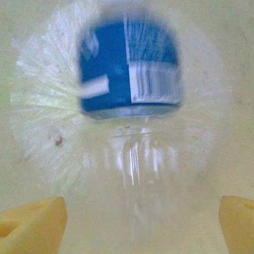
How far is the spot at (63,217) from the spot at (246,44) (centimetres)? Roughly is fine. roughly 20cm
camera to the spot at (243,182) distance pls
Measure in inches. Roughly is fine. roughly 8in
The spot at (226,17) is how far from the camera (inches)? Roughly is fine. roughly 7in
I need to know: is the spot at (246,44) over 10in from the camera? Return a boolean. false
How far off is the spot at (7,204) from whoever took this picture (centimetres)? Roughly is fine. roughly 23cm
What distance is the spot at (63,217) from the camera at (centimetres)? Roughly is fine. roughly 9cm
